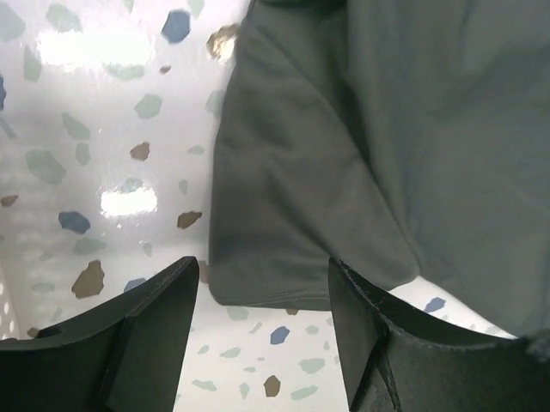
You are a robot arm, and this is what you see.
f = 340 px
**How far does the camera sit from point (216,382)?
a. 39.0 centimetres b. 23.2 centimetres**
b. 23.2 centimetres

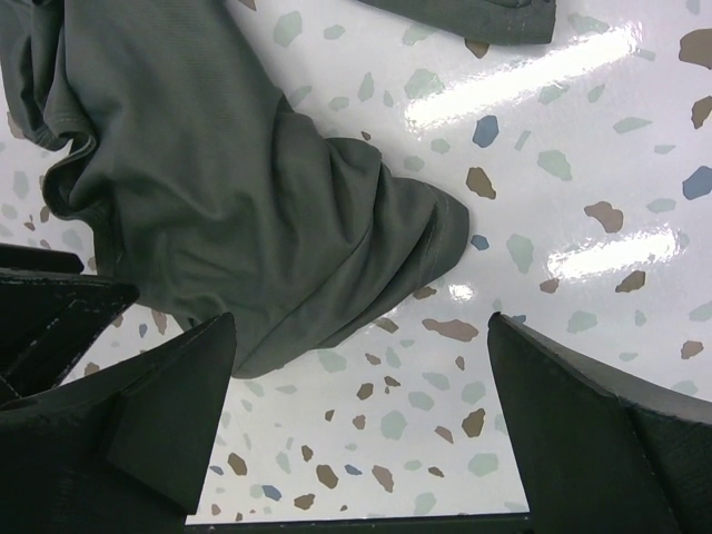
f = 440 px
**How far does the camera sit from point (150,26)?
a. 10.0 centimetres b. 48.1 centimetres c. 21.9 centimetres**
c. 21.9 centimetres

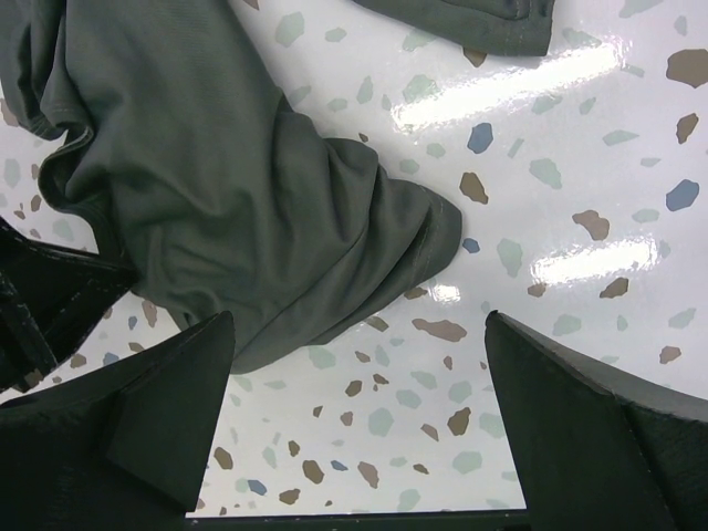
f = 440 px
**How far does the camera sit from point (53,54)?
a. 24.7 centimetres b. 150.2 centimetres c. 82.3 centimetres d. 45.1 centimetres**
a. 24.7 centimetres

